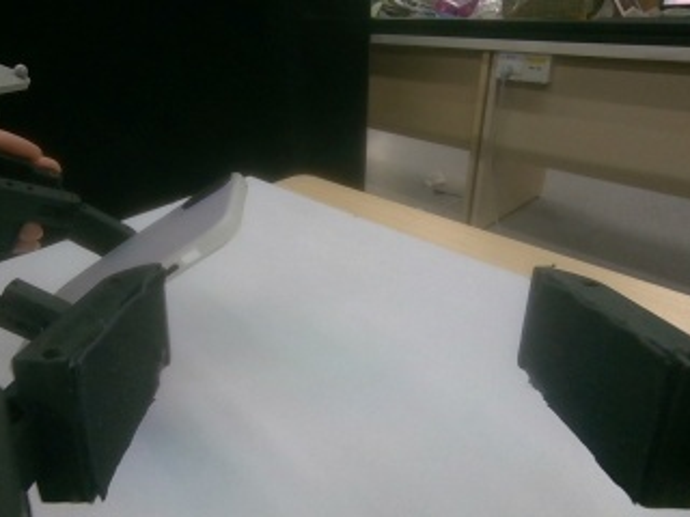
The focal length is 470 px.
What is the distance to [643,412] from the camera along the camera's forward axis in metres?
0.07

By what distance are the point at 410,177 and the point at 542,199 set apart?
62.1 centimetres

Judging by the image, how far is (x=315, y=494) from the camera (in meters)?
0.24

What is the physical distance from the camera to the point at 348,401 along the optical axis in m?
0.29

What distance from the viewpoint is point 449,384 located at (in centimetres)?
30.9

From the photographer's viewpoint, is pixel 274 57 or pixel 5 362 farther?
pixel 274 57

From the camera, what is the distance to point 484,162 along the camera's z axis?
175.1 cm

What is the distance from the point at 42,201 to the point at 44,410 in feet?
0.76

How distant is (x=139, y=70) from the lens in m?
1.14

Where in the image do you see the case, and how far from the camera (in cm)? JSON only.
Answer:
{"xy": [167, 240], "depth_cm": 22.1}

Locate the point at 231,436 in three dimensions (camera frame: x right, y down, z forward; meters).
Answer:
(-0.066, 0.104, 0.269)

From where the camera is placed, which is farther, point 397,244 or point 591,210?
point 591,210

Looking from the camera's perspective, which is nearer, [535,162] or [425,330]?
[425,330]

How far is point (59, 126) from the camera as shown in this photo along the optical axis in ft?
3.32

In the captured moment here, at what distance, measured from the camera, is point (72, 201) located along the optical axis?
10.23 inches

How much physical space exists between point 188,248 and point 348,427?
148mm

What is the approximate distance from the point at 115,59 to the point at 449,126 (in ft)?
3.82

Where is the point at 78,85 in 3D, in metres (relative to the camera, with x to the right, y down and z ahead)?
(-0.616, -0.403, 1.029)
